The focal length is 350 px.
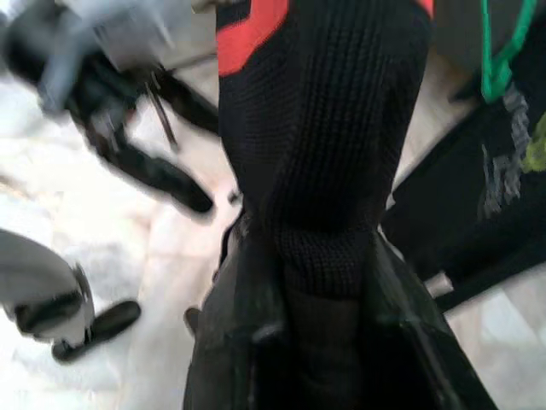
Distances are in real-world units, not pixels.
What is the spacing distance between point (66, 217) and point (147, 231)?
20.6cm

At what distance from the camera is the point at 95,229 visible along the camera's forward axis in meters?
0.878

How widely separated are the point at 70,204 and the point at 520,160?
0.971 m

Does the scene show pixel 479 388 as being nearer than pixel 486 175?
Yes

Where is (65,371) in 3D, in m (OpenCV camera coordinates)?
(-0.437, 0.359, 0.720)

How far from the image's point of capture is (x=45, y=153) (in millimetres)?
945

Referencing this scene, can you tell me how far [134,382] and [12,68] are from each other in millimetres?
737

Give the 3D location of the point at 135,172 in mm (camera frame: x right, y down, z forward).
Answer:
(-84, -17, 210)

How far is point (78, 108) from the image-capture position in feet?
0.615

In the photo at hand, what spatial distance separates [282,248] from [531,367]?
44.53 inches

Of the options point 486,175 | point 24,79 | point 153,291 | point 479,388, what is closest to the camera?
point 479,388

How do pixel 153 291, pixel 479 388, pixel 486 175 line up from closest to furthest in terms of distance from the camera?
pixel 479 388 < pixel 486 175 < pixel 153 291

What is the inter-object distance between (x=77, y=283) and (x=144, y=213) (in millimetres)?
521

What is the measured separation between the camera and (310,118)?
0.182 ft

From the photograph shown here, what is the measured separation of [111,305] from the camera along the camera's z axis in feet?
2.532

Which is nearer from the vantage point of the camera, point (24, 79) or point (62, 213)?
point (24, 79)

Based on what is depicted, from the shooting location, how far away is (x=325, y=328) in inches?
2.41

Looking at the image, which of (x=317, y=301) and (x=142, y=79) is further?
(x=142, y=79)

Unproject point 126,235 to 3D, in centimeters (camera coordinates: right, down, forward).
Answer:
(-37.7, 8.9, 88.3)

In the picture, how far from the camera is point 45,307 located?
1.293ft

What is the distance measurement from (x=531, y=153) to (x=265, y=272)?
1.722ft

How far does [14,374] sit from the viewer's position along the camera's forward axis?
703 mm

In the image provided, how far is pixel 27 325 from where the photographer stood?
39.2cm
